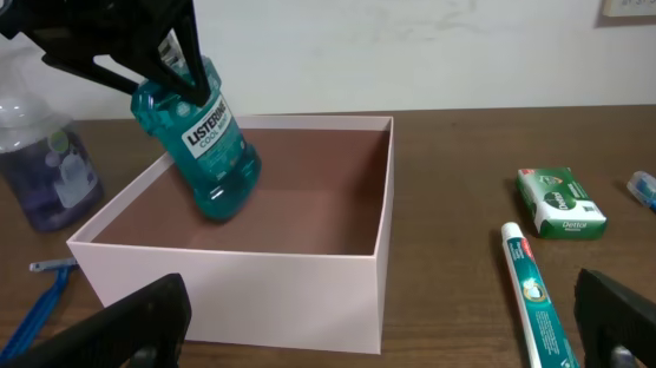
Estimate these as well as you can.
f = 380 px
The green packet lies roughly 301 mm from the fingertips.
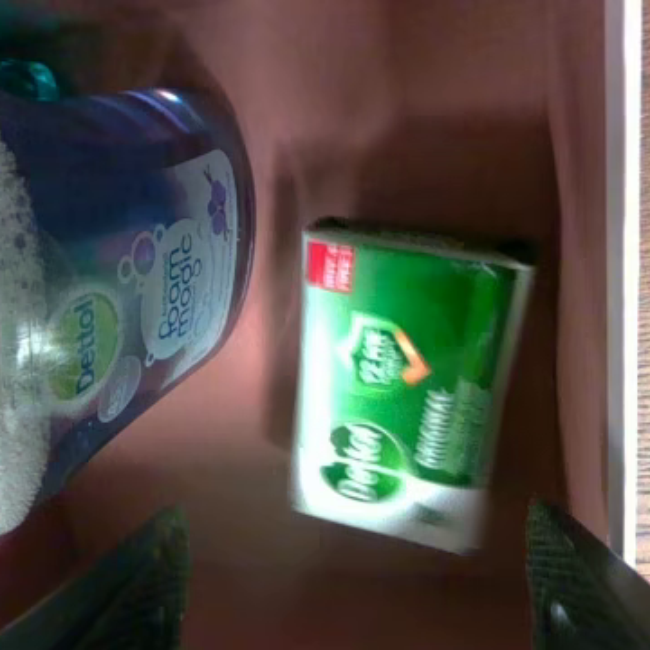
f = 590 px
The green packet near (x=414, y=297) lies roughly 62 mm from the fingertips.
